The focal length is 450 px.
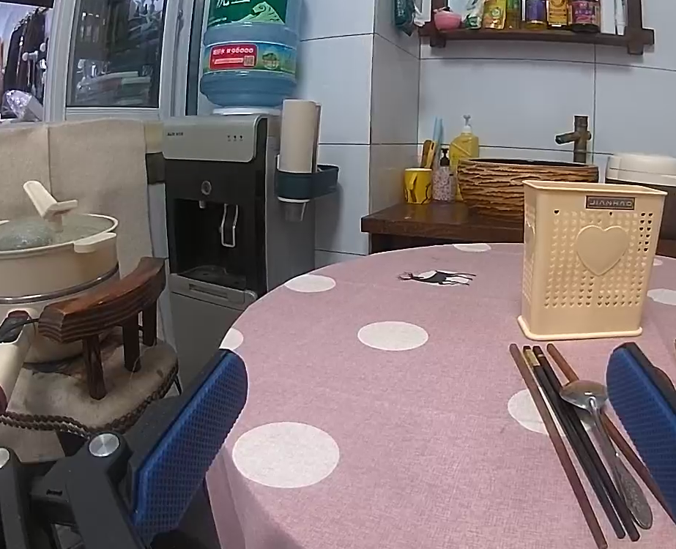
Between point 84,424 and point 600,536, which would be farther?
point 84,424

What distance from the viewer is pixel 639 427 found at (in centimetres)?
8.0

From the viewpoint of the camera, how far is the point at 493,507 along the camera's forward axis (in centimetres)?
22.2

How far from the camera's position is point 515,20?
1.171m

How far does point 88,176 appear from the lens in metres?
0.935

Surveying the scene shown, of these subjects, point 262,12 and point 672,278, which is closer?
point 672,278

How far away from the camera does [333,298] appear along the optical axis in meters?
0.577

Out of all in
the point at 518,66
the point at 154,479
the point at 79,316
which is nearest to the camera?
the point at 154,479

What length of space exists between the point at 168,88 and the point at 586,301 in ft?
3.881

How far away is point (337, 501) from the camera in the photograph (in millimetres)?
240

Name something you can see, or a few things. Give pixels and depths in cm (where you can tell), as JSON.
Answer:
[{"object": "water dispenser", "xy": [239, 198]}, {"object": "pink polka-dot cloth", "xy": [426, 498], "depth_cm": 23.7}, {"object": "pot", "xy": [42, 249], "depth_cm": 50.7}, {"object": "cream perforated utensil holder", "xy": [592, 260], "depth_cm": 38.8}, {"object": "metal spoon", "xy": [602, 432], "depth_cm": 26.7}]

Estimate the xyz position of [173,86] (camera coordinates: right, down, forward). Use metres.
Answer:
(-0.500, -0.520, 1.169)

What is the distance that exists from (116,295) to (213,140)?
1.998 feet

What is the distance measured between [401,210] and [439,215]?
5.32 inches

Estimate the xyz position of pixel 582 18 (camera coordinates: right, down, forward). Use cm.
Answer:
(70.6, -76.1, 103.2)

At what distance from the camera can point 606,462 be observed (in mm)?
237

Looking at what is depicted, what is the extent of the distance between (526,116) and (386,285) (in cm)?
102.5

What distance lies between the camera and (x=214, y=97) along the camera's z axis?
107.3 centimetres
